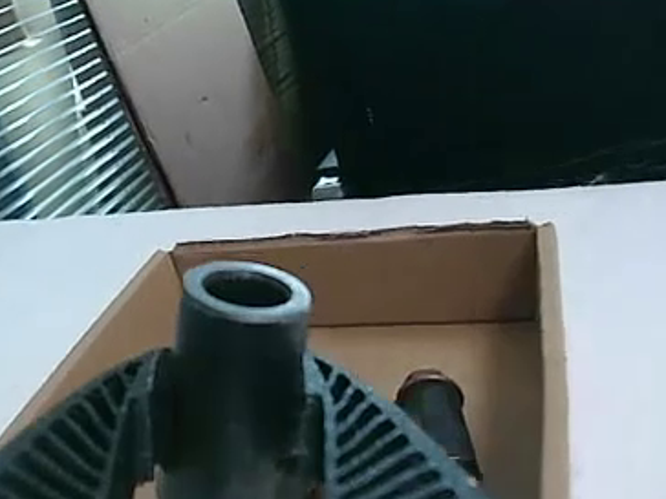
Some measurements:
**Question:** the depth at the surface at (630, 353)?
1) 581 mm
2) 153 mm
3) 298 mm
4) 78 mm
**Answer:** 3

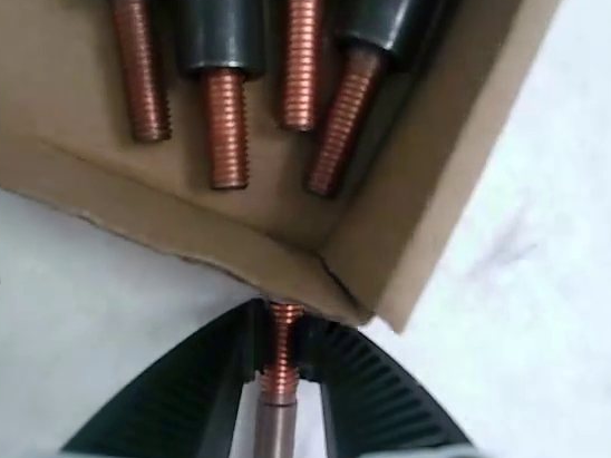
**Question:** the depth at the copper bolt at (279, 364)?
1) 35 mm
2) 117 mm
3) 214 mm
4) 64 mm
**Answer:** 2

